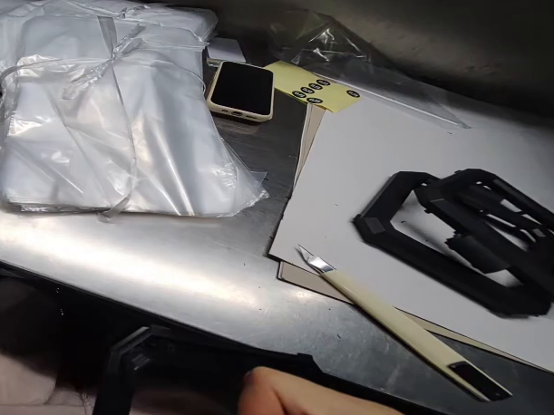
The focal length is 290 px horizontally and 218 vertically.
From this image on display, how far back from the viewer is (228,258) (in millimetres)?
241

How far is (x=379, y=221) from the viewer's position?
32.7 cm

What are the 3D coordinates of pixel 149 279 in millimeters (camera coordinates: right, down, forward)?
(-76, 67, 191)

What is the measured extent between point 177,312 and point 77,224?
112 millimetres

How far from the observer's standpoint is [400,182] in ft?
1.25

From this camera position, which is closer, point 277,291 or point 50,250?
point 50,250

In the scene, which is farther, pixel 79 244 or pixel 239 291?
pixel 239 291

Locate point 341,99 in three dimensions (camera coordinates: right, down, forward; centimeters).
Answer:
(7.1, -18.6, 49.4)

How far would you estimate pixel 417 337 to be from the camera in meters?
0.27

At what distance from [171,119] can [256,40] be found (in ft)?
1.12

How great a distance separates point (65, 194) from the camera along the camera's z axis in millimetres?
179

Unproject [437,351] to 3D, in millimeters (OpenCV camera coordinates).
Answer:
(93, 128, 274)

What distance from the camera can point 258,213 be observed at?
0.29 m

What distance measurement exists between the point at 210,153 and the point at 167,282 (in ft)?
0.53

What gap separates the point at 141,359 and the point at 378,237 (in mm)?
242

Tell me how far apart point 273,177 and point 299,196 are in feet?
0.11

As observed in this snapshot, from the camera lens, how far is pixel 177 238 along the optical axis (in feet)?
0.75

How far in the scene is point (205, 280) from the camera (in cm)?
21.7

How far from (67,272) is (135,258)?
53mm

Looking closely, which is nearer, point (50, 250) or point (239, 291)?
point (50, 250)

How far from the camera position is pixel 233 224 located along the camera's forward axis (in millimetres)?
267
